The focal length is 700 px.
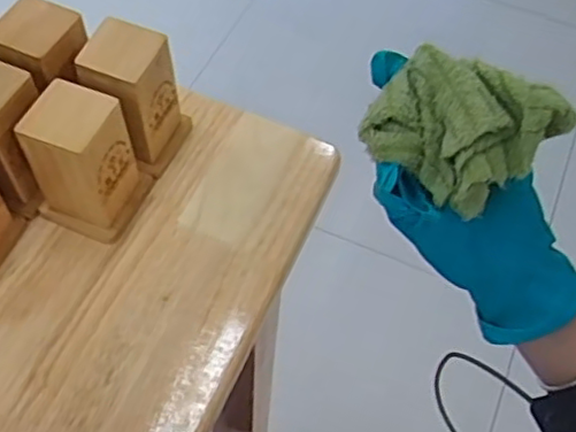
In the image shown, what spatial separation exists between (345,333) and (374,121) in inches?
39.48

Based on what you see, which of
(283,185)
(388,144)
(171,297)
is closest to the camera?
(388,144)

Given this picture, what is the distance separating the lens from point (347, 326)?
1.316 meters

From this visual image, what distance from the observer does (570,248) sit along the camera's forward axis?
179.6 centimetres

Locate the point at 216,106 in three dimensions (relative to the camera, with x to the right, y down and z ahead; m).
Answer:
(-0.051, -0.078, 0.496)

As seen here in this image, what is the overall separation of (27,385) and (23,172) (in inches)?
4.87

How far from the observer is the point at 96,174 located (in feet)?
1.293

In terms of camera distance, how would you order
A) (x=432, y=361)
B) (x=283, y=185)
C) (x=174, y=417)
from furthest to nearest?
(x=432, y=361) > (x=283, y=185) > (x=174, y=417)

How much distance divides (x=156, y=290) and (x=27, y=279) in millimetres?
79

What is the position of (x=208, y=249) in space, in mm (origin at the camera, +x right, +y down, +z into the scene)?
(-50, 21, 438)

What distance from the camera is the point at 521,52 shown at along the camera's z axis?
1.839m

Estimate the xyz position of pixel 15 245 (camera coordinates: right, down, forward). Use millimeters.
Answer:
(-168, 18, 430)

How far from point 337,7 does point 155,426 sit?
1526 mm

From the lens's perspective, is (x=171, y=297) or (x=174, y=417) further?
(x=171, y=297)

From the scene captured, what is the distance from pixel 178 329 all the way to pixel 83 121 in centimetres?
13.1

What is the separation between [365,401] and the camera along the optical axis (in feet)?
4.205

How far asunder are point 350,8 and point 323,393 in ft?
3.207

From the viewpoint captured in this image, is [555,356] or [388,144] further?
[555,356]

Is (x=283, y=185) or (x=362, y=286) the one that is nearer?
(x=283, y=185)

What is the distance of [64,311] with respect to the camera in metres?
0.413

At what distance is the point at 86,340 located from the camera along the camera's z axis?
406 mm

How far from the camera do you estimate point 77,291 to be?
420mm

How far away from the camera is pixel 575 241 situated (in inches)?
70.60
